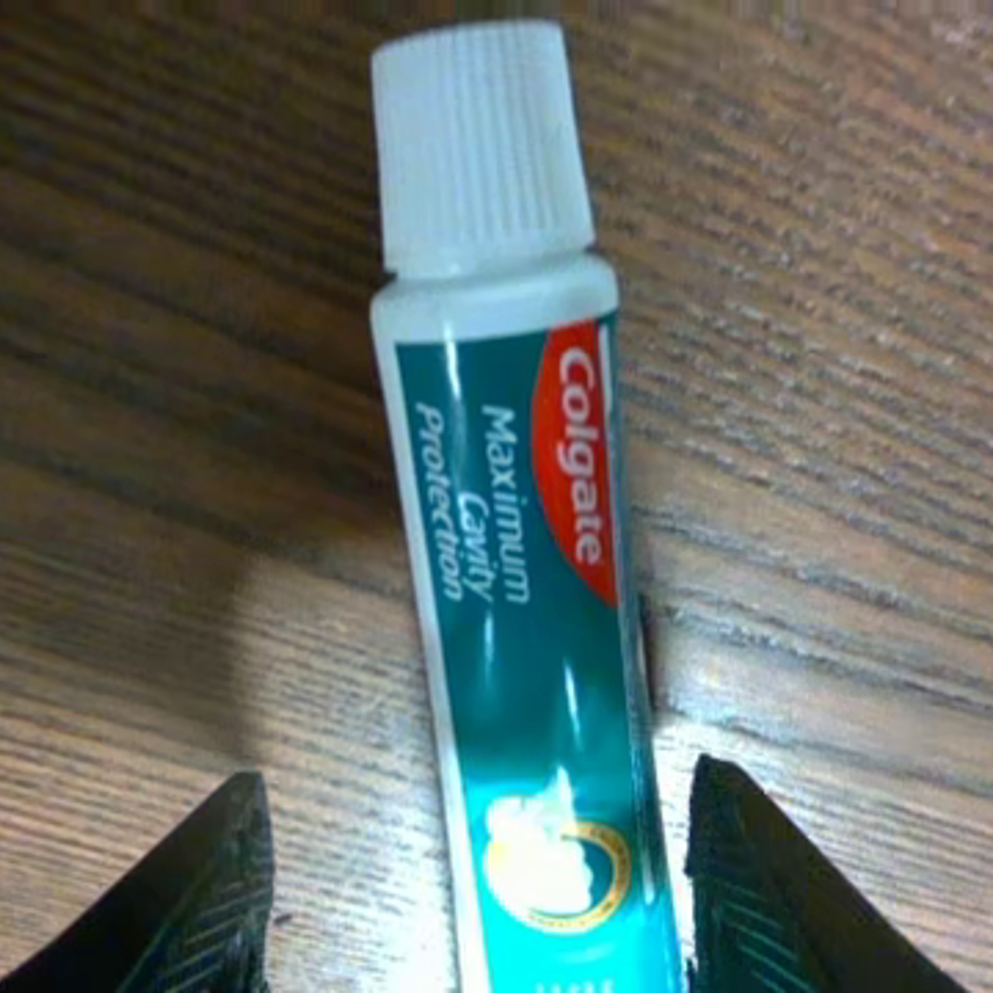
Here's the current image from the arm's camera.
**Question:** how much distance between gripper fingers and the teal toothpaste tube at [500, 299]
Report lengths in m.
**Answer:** 0.056 meters

